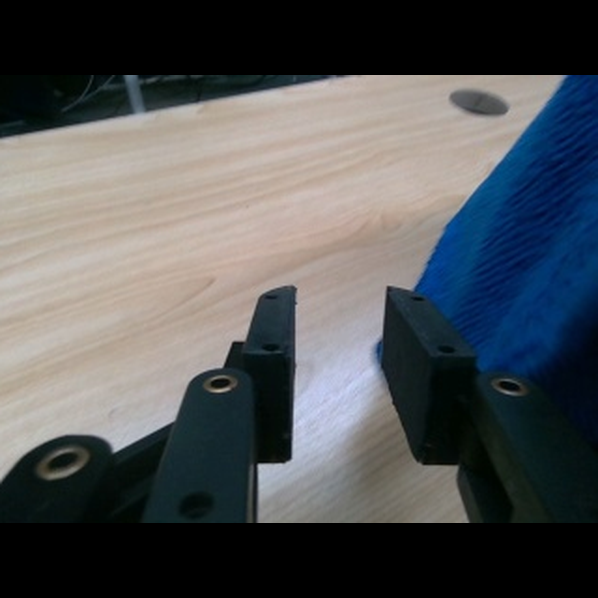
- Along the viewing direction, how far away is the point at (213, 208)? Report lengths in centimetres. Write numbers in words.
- twenty-three centimetres
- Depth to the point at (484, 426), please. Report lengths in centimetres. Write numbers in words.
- seven centimetres
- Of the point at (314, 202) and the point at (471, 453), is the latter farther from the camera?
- no
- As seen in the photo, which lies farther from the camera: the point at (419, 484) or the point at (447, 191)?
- the point at (447, 191)
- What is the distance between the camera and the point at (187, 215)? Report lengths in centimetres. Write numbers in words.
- twenty-three centimetres
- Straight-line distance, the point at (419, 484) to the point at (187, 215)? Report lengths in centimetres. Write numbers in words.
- seventeen centimetres
